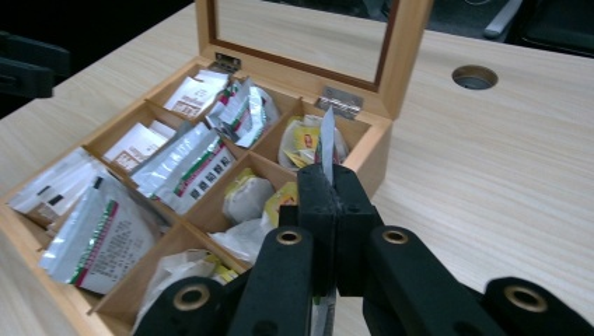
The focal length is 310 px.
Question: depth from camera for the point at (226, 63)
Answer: It's 0.316 m away.

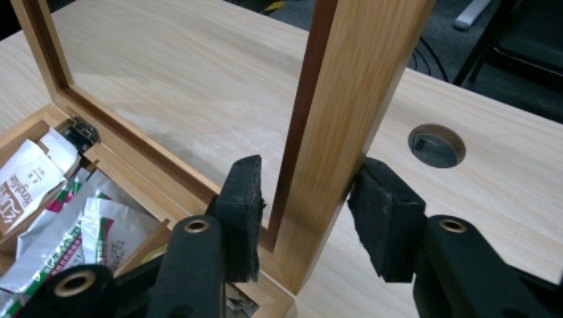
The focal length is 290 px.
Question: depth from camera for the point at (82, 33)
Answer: It's 0.398 m away.

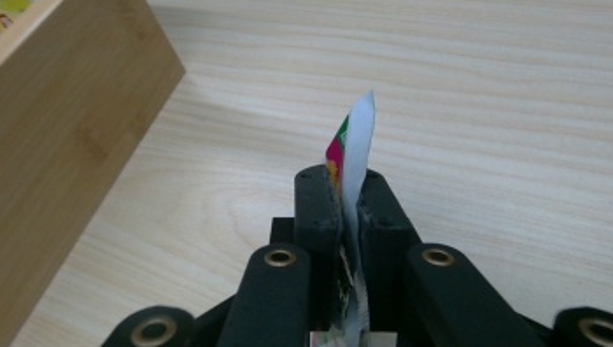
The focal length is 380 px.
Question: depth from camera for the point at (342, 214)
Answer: It's 0.085 m away.

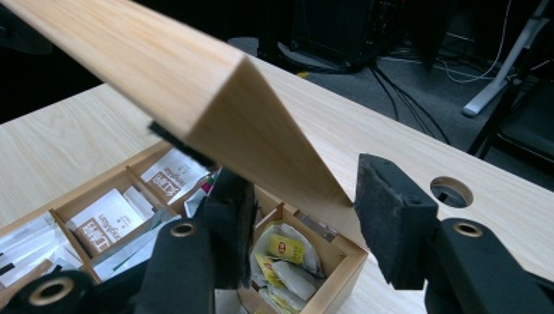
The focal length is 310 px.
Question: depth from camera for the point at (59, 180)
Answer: It's 0.379 m away.

